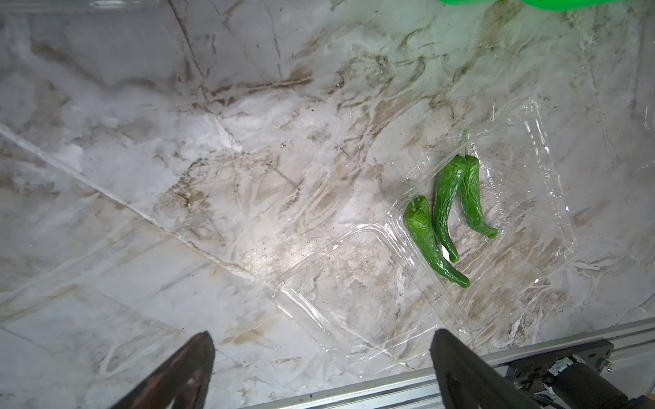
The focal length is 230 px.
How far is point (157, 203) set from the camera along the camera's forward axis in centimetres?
18.6

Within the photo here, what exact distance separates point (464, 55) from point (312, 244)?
0.210 m

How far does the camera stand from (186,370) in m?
0.074

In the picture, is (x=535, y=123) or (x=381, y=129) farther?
(x=535, y=123)

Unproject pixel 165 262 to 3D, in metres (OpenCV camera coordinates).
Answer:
(-0.139, 0.041, 0.202)

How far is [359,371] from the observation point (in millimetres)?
291

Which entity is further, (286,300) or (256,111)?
(286,300)

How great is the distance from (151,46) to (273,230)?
0.499 feet

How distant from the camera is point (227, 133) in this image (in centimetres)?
18.2

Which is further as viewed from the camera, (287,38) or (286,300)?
(286,300)

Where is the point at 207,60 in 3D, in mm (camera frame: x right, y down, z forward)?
(-84, -103, 166)

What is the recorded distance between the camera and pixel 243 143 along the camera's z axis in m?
0.186

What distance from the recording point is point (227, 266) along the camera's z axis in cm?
21.4

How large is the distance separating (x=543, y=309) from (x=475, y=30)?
360 mm

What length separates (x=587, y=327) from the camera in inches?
14.49

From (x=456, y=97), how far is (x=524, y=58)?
73 mm

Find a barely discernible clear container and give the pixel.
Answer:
[353, 283]

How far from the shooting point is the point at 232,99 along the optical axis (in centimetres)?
17.6
